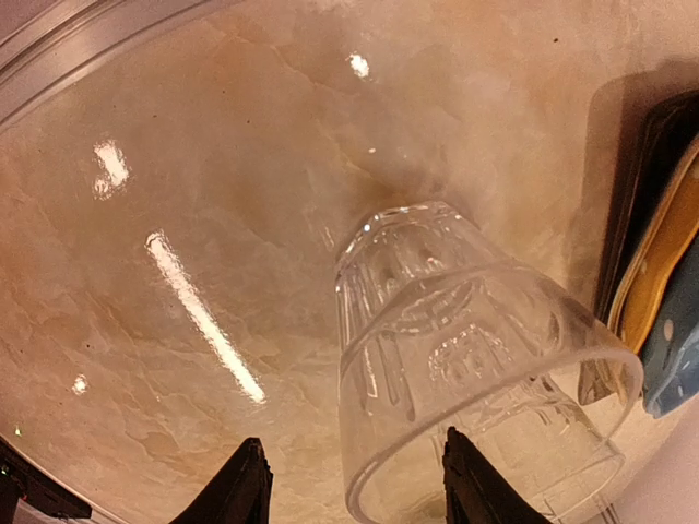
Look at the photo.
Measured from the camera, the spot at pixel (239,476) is 7.3 centimetres away.
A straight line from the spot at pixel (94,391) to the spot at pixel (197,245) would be 11.4 centimetres long.
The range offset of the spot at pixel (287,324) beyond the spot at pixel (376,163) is 3.2 centimetres.
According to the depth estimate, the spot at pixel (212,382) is 17.4 centimetres from the camera.
